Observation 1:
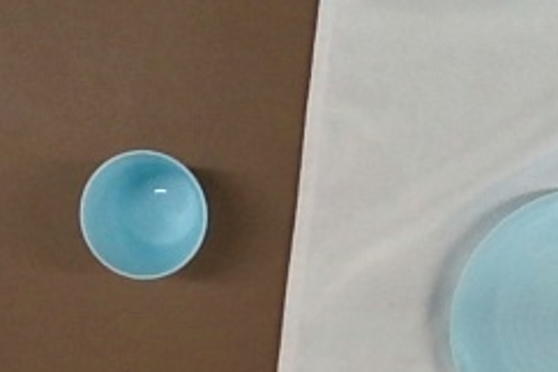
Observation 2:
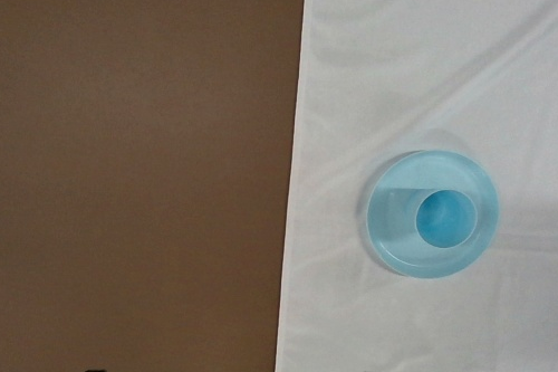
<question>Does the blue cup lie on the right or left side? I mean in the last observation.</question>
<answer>Right</answer>
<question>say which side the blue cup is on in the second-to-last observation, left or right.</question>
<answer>Left</answer>
